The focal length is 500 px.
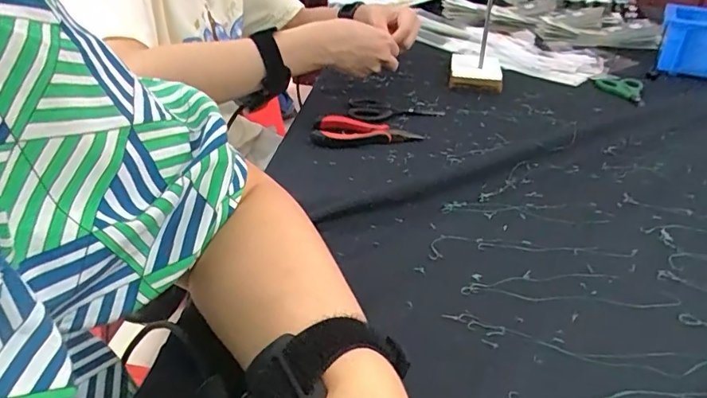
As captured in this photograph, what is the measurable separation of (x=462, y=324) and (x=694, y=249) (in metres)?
0.22

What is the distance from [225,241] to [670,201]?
1.315 feet

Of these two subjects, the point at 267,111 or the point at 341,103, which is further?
the point at 341,103

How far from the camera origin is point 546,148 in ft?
1.70

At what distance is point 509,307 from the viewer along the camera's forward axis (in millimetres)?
343

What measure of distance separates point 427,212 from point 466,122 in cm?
21.2

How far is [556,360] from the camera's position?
308mm

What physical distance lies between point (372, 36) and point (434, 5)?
526 mm

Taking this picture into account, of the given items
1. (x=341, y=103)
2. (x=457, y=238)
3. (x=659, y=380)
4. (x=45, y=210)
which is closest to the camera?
(x=45, y=210)

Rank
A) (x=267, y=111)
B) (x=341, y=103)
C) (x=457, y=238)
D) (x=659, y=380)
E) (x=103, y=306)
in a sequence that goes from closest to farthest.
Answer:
1. (x=103, y=306)
2. (x=659, y=380)
3. (x=457, y=238)
4. (x=267, y=111)
5. (x=341, y=103)

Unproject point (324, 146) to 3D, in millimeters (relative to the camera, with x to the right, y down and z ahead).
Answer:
(-31, -56, 533)

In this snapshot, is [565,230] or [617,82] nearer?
[565,230]

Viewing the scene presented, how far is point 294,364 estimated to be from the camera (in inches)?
8.17

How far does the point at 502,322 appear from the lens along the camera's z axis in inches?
13.05

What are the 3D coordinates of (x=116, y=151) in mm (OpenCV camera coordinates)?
(-110, -22, 232)

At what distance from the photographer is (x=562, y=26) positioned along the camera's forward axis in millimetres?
853

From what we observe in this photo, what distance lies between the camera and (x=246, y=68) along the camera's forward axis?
55.0 cm

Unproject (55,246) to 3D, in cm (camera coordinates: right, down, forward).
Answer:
(-12.7, 2.0, 21.2)

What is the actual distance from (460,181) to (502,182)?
3.9 centimetres

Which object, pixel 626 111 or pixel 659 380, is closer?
pixel 659 380

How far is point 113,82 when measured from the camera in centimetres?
23.9

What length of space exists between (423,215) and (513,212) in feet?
0.27

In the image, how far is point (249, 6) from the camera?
0.87m
